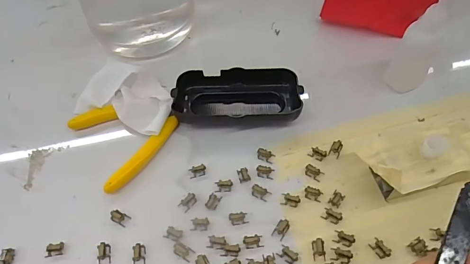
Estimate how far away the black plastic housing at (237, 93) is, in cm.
31.7
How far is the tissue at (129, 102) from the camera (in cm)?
32.8
